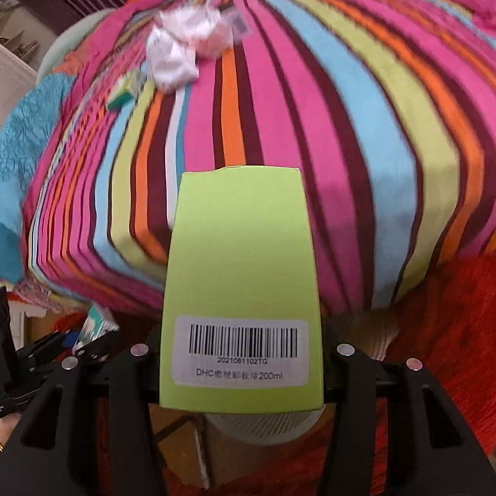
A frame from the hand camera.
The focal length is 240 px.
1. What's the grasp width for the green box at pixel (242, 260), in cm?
5.0 cm
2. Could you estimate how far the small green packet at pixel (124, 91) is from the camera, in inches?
10.9 in
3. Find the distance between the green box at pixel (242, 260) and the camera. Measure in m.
0.079 m
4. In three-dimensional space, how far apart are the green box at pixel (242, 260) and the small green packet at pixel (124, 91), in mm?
350 mm
